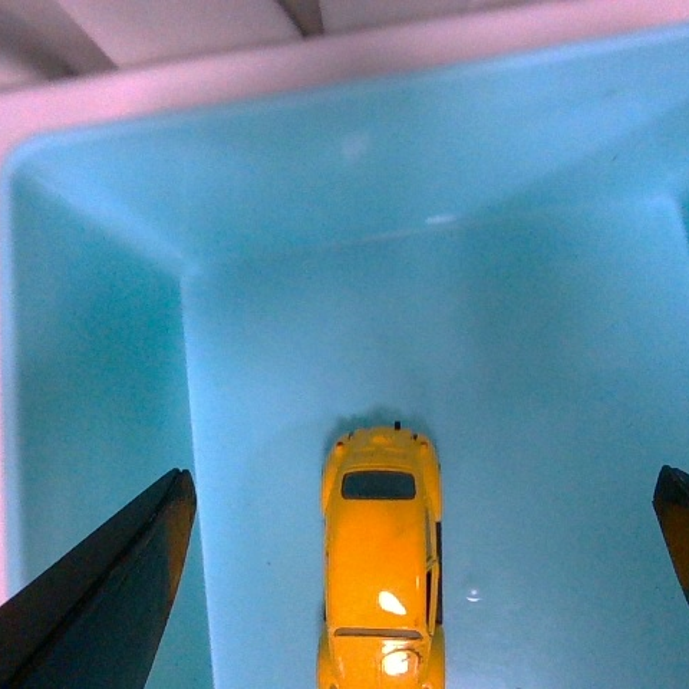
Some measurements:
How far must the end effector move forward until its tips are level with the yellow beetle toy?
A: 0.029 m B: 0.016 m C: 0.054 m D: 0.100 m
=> C
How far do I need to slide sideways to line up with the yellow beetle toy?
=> 0.003 m to the left
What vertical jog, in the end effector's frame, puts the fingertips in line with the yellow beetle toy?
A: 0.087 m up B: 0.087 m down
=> B
